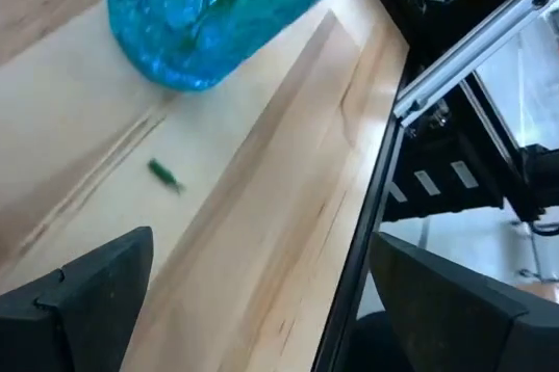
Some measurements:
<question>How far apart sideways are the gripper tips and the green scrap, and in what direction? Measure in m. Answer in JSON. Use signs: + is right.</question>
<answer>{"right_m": -0.040}</answer>
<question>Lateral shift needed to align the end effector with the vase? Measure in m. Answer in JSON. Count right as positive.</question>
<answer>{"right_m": -0.027}</answer>
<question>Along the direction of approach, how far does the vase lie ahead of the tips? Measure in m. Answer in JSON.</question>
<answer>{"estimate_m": 0.044}</answer>
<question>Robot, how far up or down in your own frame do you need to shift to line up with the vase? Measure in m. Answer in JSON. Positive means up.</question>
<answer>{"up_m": 0.065}</answer>
